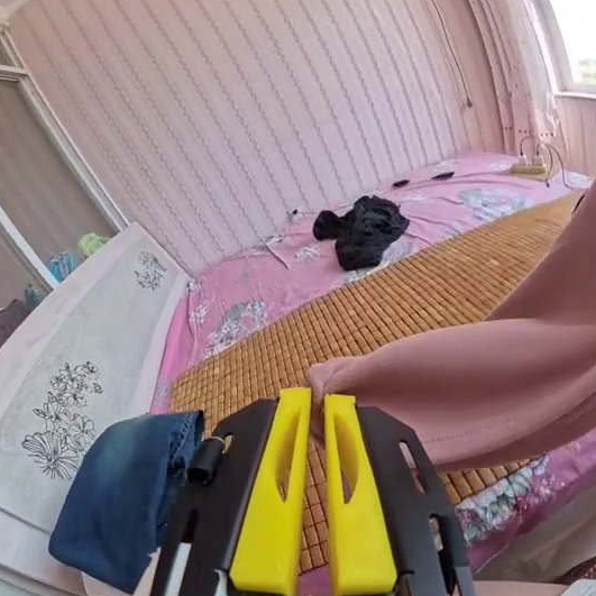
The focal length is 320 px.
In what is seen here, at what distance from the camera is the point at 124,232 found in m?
1.878

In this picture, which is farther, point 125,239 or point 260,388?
point 125,239

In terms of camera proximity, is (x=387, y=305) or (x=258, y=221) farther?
(x=258, y=221)

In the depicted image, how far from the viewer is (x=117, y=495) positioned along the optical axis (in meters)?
0.423

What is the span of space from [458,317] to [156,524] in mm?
873

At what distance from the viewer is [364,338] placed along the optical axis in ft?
3.052

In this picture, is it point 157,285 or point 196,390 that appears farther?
point 157,285

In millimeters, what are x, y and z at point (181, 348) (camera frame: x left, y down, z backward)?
(570, 223, -1479)

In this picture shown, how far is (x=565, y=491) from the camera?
378 mm

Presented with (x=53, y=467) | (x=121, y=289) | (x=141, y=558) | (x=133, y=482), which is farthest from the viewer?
(x=121, y=289)

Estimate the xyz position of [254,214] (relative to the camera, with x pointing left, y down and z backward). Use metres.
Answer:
(0.314, -0.604, -2.292)

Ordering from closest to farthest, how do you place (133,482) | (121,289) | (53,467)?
(133,482) → (53,467) → (121,289)

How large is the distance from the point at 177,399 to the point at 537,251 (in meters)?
1.422

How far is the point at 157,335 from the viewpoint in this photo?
60.08 inches

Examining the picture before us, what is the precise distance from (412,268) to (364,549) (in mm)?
1173

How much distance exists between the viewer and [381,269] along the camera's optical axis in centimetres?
123.2

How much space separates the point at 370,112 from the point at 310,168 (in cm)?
59.8

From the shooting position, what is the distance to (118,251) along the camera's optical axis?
1.688 metres

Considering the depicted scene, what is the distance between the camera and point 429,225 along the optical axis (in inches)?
54.87

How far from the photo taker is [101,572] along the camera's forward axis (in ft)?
1.047

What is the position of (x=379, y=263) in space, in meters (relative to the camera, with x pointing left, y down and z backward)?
(-0.327, -0.149, -1.277)

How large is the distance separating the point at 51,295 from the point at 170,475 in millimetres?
1012

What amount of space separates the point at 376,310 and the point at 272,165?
155.3 cm
